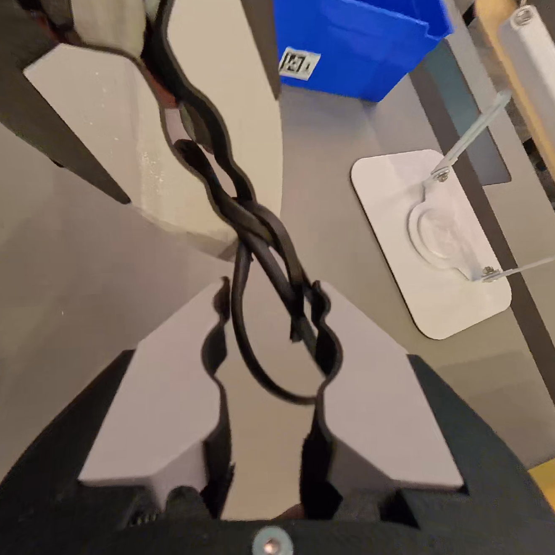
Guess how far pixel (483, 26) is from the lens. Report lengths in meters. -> approximately 0.29 m
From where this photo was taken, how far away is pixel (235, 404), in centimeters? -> approximately 27 cm
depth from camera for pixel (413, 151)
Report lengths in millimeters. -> approximately 459 mm
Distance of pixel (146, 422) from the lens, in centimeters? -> approximately 7 cm
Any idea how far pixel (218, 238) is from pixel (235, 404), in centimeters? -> approximately 18 cm
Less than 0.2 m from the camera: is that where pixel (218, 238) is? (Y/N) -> Y
